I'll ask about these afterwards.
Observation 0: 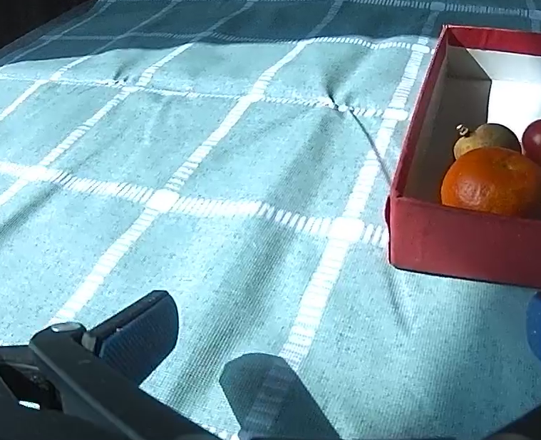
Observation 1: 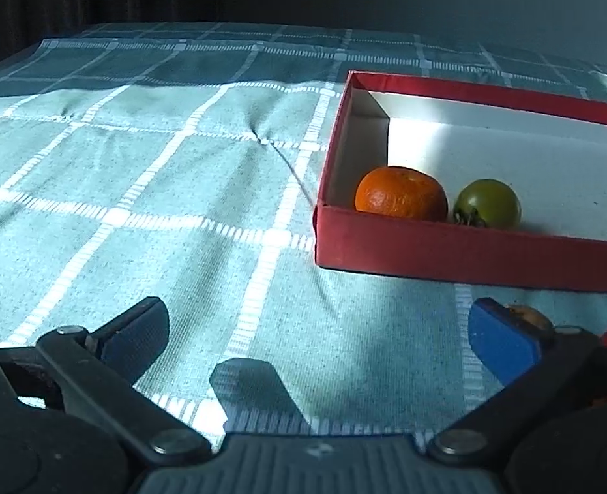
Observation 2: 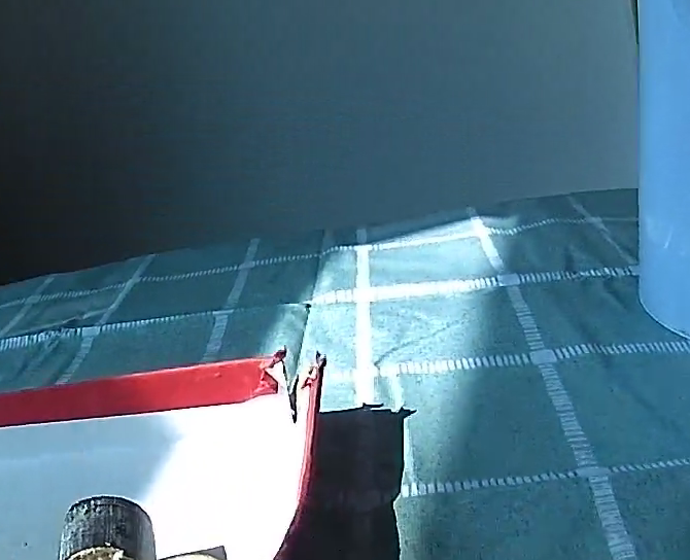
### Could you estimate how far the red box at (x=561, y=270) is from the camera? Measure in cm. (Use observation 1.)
Approx. 20.0 cm.

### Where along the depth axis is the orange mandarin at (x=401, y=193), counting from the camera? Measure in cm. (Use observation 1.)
Approx. 21.5 cm.

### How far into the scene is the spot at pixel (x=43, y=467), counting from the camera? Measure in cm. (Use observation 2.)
Approx. 33.6 cm.

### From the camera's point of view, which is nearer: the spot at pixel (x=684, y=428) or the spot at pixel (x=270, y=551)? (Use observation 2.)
The spot at pixel (x=270, y=551).

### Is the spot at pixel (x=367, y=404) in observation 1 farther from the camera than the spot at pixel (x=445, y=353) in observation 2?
No.

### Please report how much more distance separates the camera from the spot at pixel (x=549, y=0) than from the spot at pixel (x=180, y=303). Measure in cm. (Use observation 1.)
Approx. 72.7 cm.

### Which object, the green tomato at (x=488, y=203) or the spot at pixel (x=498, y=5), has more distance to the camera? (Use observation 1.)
The spot at pixel (x=498, y=5).

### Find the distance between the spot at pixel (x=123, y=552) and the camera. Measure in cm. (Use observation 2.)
Approx. 22.9 cm.

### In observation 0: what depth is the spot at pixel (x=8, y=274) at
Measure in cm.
Approx. 21.6 cm.

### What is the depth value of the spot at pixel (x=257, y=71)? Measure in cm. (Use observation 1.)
Approx. 44.0 cm.

